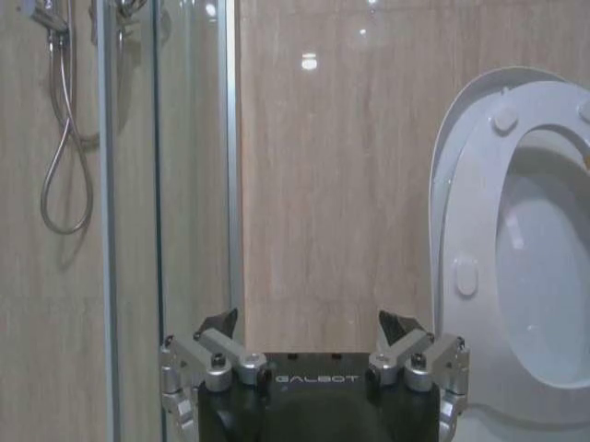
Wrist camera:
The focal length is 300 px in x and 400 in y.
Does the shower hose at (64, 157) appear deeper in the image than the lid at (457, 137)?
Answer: Yes
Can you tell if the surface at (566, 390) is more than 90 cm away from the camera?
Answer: No
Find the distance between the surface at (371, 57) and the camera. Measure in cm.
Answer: ~81.5 cm
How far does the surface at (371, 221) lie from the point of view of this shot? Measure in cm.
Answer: ~80.3 cm
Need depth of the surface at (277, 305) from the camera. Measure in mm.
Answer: ~820 mm
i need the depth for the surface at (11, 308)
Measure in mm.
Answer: ~852 mm
